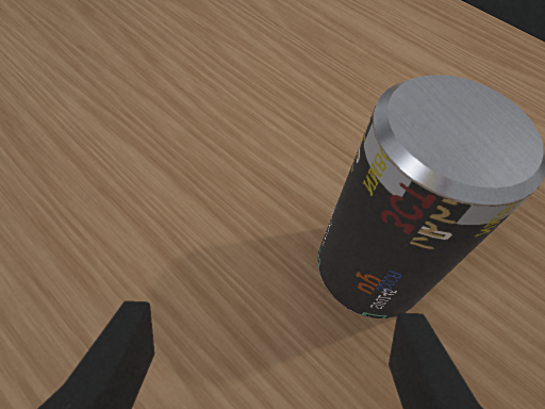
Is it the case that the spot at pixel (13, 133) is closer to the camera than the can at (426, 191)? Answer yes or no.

No

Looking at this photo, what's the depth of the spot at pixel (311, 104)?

0.331 m

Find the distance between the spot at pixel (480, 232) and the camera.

0.153 m

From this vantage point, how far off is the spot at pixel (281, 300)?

0.234 m

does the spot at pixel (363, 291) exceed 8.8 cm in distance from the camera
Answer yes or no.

Yes

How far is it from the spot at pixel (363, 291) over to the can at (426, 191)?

0.085 m

